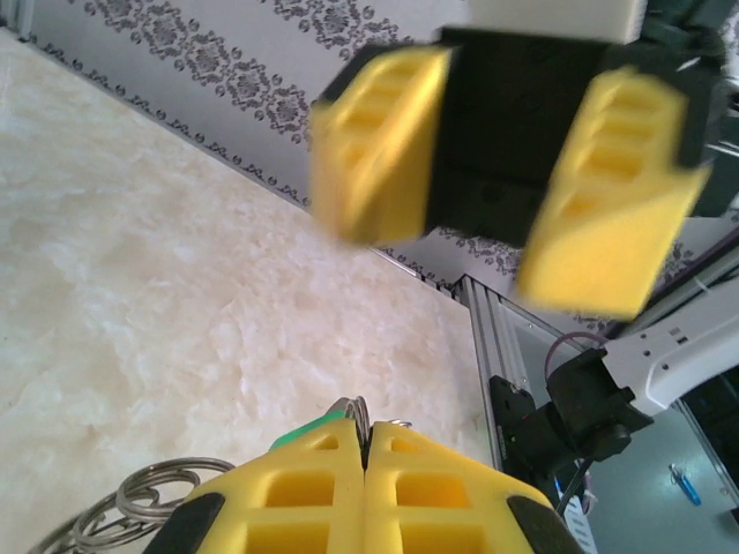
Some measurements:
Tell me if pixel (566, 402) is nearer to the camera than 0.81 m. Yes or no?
yes

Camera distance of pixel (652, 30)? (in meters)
0.179 m

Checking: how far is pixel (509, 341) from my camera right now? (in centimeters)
68.4 cm

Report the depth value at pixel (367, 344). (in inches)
19.7 in

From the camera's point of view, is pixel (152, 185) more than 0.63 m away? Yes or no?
no

